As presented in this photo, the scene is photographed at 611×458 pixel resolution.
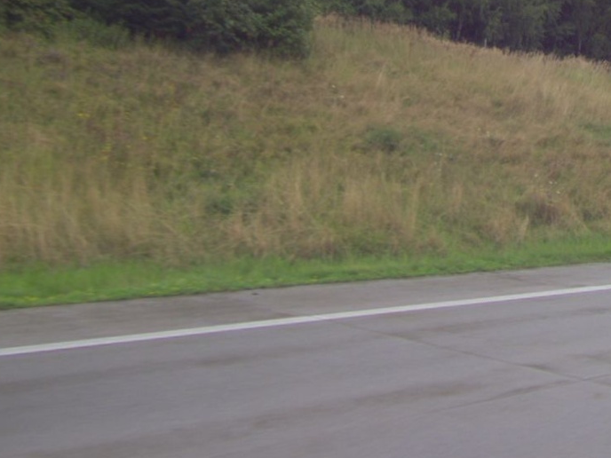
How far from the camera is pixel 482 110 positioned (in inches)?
1068

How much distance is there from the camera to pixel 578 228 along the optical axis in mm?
20994

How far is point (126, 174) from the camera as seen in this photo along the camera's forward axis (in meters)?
17.5

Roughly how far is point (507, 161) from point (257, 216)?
375 inches

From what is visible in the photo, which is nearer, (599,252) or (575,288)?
(575,288)

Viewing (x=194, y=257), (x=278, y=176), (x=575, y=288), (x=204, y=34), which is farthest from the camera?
(x=204, y=34)

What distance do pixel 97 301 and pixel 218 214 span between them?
6.01m

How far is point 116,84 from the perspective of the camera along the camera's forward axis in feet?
69.6

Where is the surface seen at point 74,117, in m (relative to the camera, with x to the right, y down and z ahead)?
(-4.73, -2.26, 19.35)

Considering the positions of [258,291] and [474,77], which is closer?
[258,291]

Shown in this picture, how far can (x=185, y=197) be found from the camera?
1749cm

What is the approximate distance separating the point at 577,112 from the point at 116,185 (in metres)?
18.7

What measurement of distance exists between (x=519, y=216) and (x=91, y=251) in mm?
9988

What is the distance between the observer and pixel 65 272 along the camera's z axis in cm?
1454

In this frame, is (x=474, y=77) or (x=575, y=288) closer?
(x=575, y=288)

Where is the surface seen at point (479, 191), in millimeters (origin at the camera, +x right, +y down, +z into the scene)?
(4090, -849, 20477)

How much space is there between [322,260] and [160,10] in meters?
12.5

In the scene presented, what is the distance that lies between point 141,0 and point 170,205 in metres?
10.7

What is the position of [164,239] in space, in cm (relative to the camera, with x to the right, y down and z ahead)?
(-237, 15, 1591)

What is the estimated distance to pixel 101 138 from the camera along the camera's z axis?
1882 cm

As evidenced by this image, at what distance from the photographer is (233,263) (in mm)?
15732

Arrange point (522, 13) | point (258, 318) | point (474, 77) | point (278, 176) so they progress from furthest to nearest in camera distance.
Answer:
1. point (522, 13)
2. point (474, 77)
3. point (278, 176)
4. point (258, 318)

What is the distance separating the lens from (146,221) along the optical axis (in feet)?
52.6
